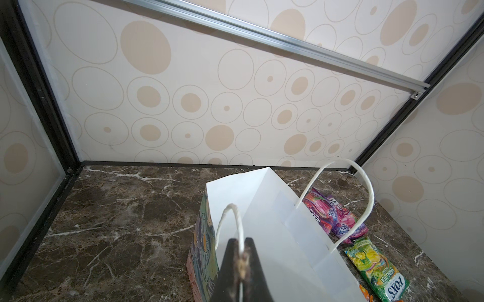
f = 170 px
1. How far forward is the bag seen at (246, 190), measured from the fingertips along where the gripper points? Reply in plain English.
Roughly 5.9 in ahead of the tips.
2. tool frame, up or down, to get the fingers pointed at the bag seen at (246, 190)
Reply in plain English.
Move down.
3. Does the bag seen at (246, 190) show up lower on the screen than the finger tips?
No.
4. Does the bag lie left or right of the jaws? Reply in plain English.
Right, as far as I can tell.
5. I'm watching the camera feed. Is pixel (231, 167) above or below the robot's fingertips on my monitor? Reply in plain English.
In the photo, pixel (231, 167) is above the robot's fingertips.
